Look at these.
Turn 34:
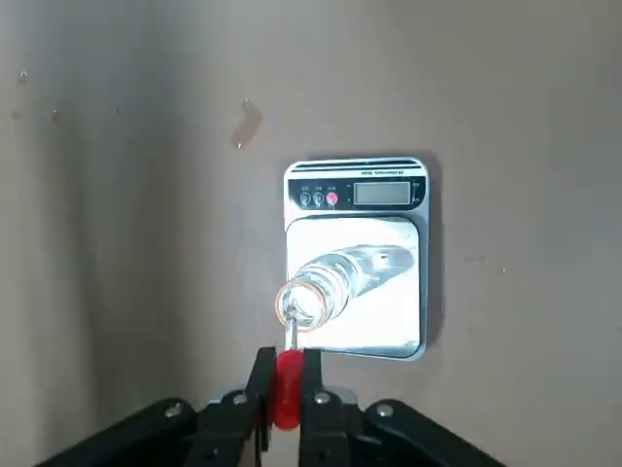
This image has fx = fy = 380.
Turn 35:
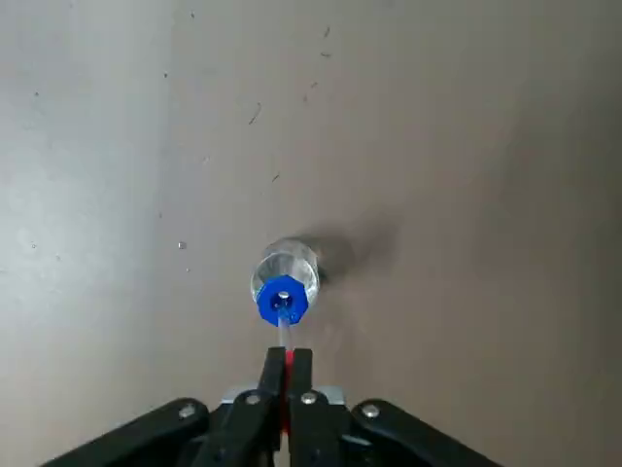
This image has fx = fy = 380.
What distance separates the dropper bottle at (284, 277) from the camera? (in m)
About 0.264 m.

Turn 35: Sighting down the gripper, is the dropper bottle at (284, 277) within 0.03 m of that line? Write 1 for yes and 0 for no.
1

